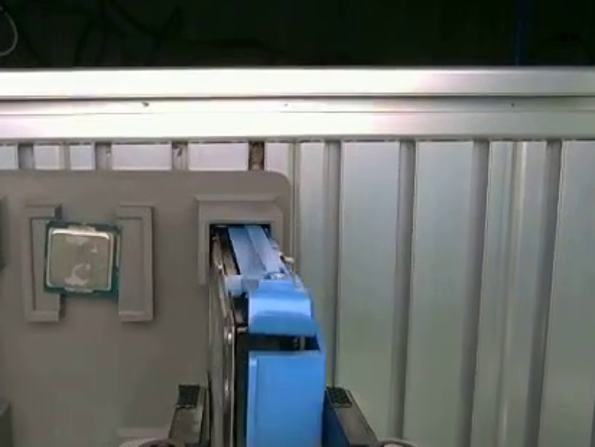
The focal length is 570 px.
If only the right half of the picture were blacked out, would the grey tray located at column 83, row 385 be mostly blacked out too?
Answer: no
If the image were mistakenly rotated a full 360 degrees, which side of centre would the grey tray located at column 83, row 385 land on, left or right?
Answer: left
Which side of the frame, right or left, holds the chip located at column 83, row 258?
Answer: left
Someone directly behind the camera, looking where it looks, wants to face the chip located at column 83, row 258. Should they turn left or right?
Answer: left
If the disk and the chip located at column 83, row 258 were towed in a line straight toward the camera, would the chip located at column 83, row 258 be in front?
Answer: no
